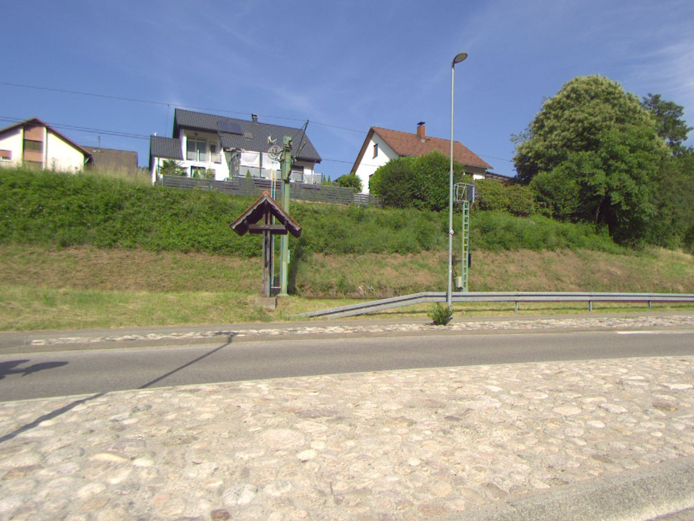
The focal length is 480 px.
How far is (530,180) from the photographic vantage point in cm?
4398

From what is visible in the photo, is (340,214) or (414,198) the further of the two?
(414,198)

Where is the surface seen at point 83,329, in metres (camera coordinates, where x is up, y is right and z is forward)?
(-1.33, -5.24, 9.74)

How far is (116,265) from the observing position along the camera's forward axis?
24.3 metres

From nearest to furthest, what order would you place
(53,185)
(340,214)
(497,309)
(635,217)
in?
(497,309) → (53,185) → (340,214) → (635,217)

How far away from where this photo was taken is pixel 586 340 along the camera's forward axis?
1021 centimetres

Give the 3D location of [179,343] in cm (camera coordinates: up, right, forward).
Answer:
(-146, -305, 888)

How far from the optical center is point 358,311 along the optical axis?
47.8ft

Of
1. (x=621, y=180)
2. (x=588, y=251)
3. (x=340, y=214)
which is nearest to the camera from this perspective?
(x=340, y=214)

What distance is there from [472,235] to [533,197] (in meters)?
11.6

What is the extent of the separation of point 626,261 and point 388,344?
3667cm

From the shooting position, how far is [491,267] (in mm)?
32856

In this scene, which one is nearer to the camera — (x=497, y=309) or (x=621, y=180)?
(x=497, y=309)

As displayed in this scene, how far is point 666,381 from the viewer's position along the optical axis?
18.1 ft

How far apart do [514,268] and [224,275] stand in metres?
19.7

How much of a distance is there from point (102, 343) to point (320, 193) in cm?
2861

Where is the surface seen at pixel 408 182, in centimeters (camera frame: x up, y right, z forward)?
(582, 487, 3795)

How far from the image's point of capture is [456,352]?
325 inches

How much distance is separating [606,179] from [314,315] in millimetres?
38695

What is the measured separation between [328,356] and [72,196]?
24107mm

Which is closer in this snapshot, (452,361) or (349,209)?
(452,361)

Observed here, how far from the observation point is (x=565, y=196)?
43231 millimetres

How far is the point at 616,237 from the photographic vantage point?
47.3 meters
